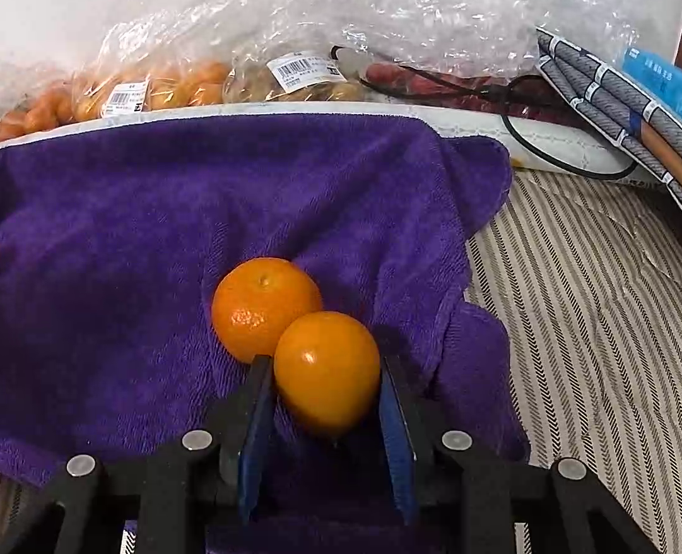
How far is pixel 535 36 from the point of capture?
216mm

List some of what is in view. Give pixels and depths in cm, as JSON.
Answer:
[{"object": "striped cover", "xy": [602, 376], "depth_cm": 14.3}, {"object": "smooth orange", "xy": [327, 373], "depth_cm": 10.5}, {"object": "mandarin", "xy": [264, 306], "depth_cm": 12.6}]

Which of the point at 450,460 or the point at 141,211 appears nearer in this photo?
the point at 450,460

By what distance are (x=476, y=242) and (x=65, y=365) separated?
21.2 cm

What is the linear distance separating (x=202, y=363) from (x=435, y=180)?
0.13 metres

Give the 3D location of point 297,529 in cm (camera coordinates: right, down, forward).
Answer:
(-1.0, 6.3, 8.2)

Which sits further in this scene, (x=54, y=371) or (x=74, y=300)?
(x=74, y=300)

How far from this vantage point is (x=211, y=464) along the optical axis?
0.236 ft

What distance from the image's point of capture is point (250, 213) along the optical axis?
0.20 m

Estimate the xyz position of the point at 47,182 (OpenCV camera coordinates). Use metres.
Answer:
(-0.219, -0.070, 0.223)

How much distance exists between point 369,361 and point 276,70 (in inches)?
9.17

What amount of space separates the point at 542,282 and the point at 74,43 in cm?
49.6

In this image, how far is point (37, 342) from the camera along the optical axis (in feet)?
0.48

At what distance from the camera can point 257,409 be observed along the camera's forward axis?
0.09m

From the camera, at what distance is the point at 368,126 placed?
0.663ft

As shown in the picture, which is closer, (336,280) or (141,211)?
(336,280)

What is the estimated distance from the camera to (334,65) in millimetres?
273

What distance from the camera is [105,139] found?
0.22 m
